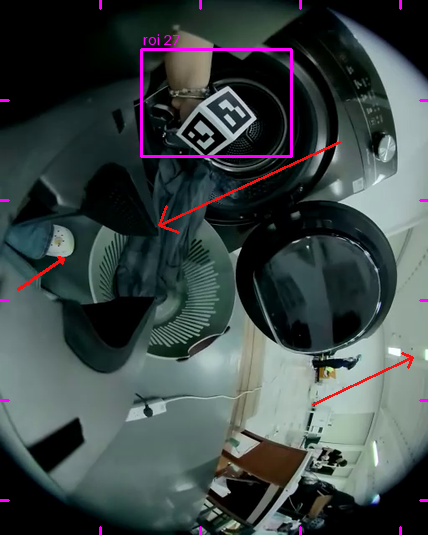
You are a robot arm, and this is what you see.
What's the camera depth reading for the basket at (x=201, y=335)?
roughly 293 millimetres
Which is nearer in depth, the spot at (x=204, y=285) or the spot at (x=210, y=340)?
the spot at (x=210, y=340)
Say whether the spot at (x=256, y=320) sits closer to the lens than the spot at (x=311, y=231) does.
no
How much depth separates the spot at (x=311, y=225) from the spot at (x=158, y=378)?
roughly 127 millimetres
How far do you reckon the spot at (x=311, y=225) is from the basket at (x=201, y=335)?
roughly 361 millimetres
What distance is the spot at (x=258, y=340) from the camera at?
roughly 989 millimetres
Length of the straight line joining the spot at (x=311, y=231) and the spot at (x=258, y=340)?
roughly 1068 millimetres
